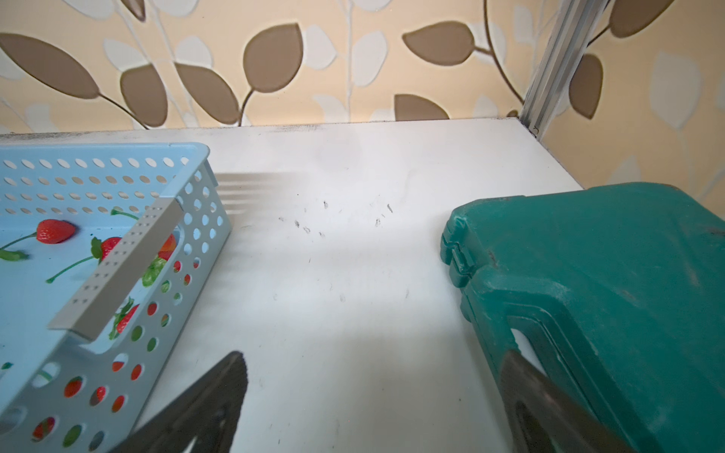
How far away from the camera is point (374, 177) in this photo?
325 millimetres

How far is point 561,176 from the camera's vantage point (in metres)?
0.334

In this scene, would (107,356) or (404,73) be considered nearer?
(107,356)

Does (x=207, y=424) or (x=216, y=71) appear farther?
(x=216, y=71)

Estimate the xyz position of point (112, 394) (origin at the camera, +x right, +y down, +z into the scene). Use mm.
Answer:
(-132, 83, 132)

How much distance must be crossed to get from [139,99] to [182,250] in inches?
15.00

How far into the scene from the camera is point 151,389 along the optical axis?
157 mm

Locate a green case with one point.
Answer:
(588, 293)

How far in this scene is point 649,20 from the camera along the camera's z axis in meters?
0.258

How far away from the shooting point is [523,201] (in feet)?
0.643

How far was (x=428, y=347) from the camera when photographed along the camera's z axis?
17.9 centimetres

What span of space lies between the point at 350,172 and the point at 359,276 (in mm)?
155

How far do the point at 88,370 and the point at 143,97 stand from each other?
438mm

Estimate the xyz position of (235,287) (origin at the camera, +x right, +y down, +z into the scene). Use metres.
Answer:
(-0.107, 0.049, 0.211)

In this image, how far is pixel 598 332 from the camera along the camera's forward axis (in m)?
0.129

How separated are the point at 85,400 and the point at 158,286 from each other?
2.19 inches

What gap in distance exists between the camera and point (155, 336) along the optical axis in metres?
0.156

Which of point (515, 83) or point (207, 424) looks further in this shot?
point (515, 83)
